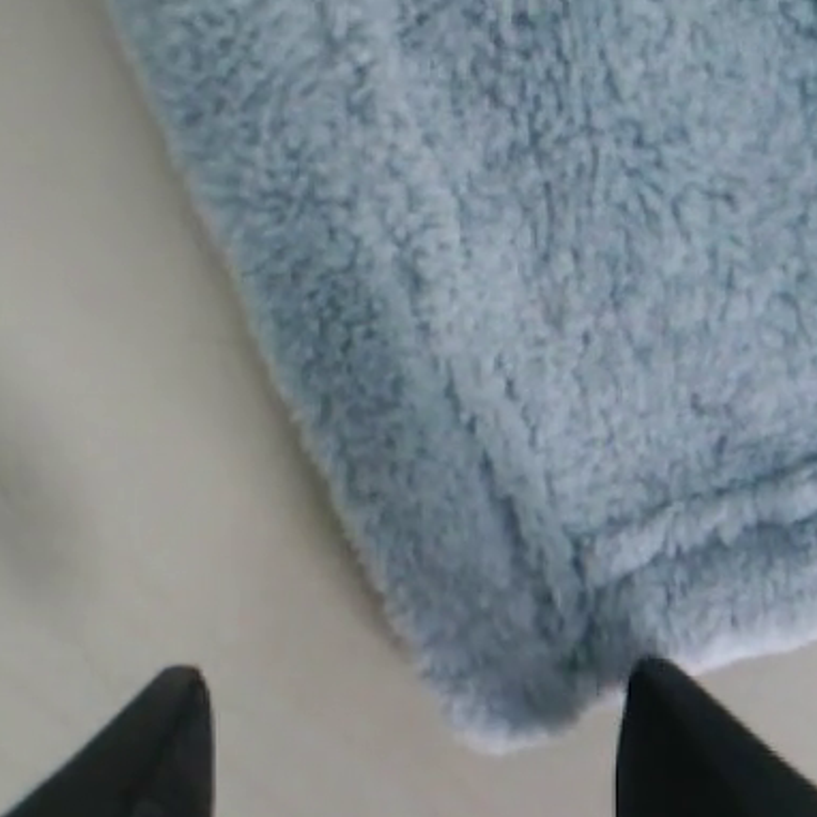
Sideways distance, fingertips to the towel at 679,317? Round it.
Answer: It comes to 3 cm to the right.
